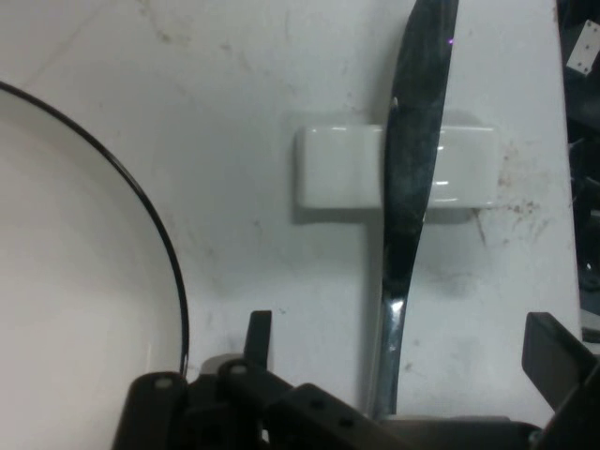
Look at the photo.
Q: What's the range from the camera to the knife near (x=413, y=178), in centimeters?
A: Around 20.3 cm.
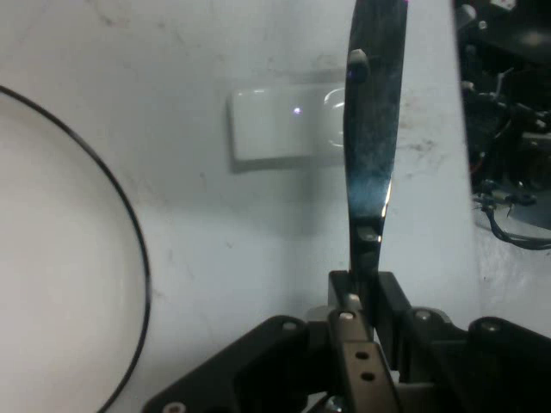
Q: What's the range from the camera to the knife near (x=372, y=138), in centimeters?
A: Around 16.5 cm.
